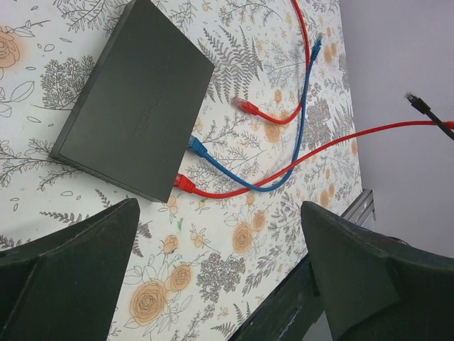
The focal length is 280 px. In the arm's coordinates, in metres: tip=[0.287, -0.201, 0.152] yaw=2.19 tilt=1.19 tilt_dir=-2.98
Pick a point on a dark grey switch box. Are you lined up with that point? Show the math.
Dark grey switch box: pixel (125, 134)
Spot straight below the gripper: (106, 204)
Offset right in the image ≈ 0.001 m
Offset up in the image ≈ 0.056 m
Image right, in the arm's axes = (cos(yaw), sin(yaw)) = (cos(2.19), sin(2.19)) = (-0.580, 0.814)
Image up, in the arm's axes = (-sin(yaw), cos(yaw)) = (-0.814, -0.580)
Move = offset right × image right + offset up × image up = 0.001 × (-0.580, 0.814) + 0.056 × (-0.814, -0.580) = (-0.046, -0.032) m
Target = tip + move = (0.287, -0.201) + (-0.046, -0.032) = (0.241, -0.233) m
Distance to move = √((-0.046)² + (-0.032)²) = 0.056 m
Lined up (within 0.02 m)? 0.056 ≥ 0.02, so no
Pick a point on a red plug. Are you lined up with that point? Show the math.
Red plug: pixel (181, 182)
Spot straight below the gripper: (106, 204)
Offset right in the image ≈ 0.069 m
Offset up in the image ≈ 0.021 m
Image right, in the arm's axes = (cos(yaw), sin(yaw)) = (cos(2.19), sin(2.19)) = (-0.580, 0.814)
Image up, in the arm's axes = (-sin(yaw), cos(yaw)) = (-0.814, -0.580)
Move = offset right × image right + offset up × image up = 0.069 × (-0.580, 0.814) + 0.021 × (-0.814, -0.580) = (-0.057, 0.044) m
Target = tip + move = (0.287, -0.201) + (-0.057, 0.044) = (0.230, -0.157) m
Distance to move = √((-0.057)² + 0.044²) = 0.072 m
Lined up (within 0.02 m)? 0.072 ≥ 0.02, so no
